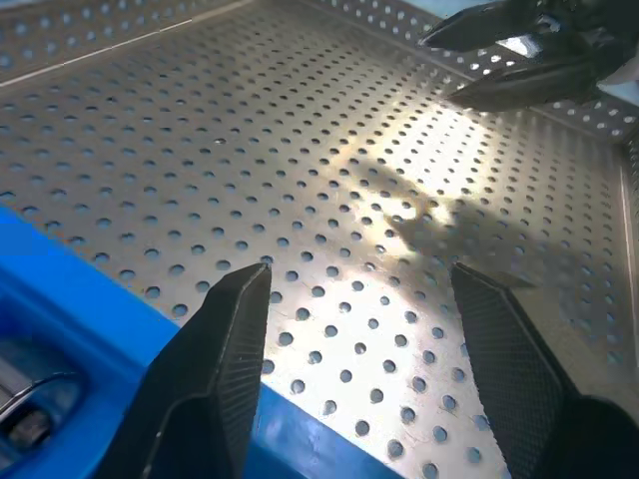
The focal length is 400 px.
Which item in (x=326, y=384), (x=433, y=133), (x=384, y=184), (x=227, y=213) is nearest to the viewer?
(x=326, y=384)

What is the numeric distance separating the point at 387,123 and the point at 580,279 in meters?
0.179

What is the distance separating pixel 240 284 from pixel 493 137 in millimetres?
324

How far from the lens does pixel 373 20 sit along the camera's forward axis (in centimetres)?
42.8

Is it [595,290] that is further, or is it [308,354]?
[595,290]

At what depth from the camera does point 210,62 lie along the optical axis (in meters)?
0.320

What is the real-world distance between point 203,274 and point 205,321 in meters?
0.121

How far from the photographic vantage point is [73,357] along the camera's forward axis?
0.385ft

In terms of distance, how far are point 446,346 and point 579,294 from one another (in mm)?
114

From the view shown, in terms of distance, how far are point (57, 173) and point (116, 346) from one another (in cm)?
16.0

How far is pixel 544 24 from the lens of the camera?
221 millimetres

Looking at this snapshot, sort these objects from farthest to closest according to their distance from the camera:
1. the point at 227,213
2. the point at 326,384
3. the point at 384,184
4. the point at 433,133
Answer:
the point at 433,133 → the point at 384,184 → the point at 227,213 → the point at 326,384

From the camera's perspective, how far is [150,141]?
0.245 m

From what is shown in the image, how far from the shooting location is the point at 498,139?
0.344 meters

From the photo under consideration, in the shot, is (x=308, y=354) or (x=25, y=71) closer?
(x=308, y=354)

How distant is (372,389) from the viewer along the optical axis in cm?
17.1

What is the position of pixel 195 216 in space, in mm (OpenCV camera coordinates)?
(-69, -14, 216)

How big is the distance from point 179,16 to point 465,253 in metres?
0.315

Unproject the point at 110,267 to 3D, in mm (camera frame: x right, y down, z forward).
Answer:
(-99, 12, 183)

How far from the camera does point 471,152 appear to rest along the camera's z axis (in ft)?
1.051

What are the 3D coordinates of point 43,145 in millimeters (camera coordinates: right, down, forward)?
(-160, -56, 223)

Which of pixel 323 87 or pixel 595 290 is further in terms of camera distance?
pixel 323 87

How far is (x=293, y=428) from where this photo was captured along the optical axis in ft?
0.318
